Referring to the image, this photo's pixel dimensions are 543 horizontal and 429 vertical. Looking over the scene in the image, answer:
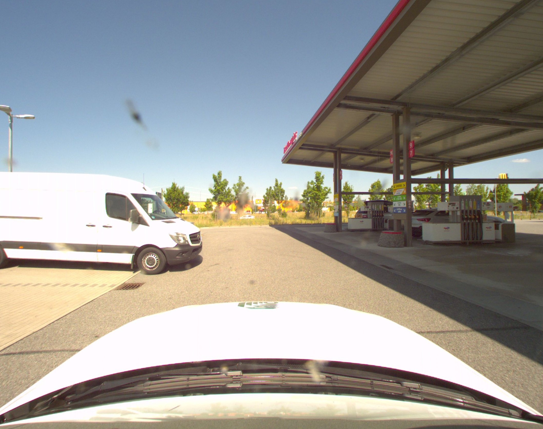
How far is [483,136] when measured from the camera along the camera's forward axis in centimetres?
1414

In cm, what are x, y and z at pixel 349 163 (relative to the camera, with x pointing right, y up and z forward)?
(694, 456, 2268)

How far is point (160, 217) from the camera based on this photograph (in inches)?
258

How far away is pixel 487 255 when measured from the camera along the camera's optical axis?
27.1ft

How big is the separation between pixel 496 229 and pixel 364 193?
729cm

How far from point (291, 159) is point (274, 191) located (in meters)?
16.7

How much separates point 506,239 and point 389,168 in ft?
44.9

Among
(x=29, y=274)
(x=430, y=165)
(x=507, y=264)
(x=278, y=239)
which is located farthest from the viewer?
(x=430, y=165)

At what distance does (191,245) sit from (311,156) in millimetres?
16396

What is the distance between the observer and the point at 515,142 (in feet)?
48.6

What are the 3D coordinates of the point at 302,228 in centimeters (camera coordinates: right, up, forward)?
(250, -117, 2111)

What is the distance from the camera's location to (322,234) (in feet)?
52.5

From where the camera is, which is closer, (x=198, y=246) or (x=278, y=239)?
(x=198, y=246)

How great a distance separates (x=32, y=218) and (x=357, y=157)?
66.4 ft

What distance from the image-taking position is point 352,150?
17.3 m

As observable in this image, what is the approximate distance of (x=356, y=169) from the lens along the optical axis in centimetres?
2320

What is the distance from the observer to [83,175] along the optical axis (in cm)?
627

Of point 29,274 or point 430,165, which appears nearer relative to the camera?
point 29,274

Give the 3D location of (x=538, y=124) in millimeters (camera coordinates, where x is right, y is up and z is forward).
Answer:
(11739, 3939, 11704)

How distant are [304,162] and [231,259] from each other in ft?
54.3

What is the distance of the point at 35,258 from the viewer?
609 centimetres

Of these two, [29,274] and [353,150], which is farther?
[353,150]

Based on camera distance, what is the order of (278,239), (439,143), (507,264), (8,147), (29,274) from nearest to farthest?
(29,274) < (507,264) < (8,147) < (278,239) < (439,143)
